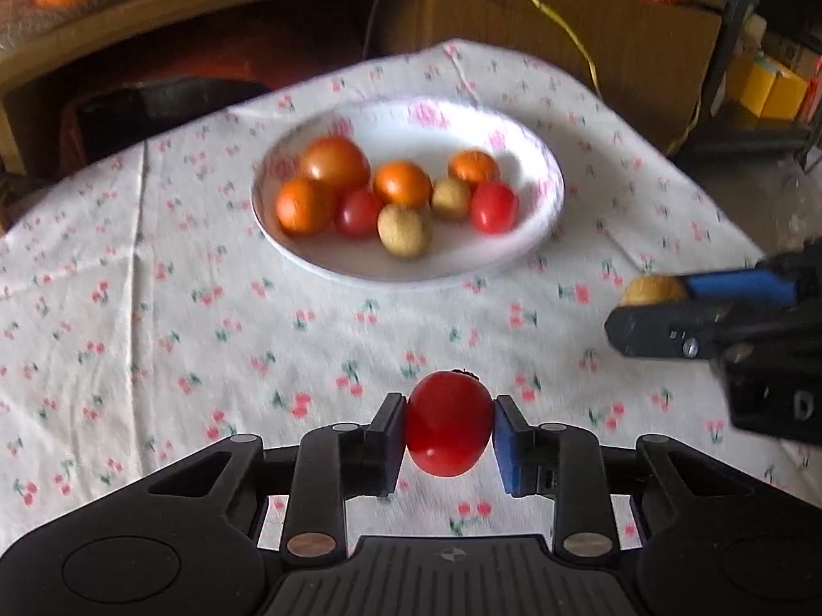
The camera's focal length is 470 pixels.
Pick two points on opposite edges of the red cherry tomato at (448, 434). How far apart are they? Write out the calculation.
Real size ≈ 3.4 cm
Opposite edges: (446, 477), (452, 370)
Apparent size = √((452 − 446)² + (477 − 370)²) = 107 px
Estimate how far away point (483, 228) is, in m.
0.253
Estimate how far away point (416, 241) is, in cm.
23.6
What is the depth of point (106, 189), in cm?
28.9
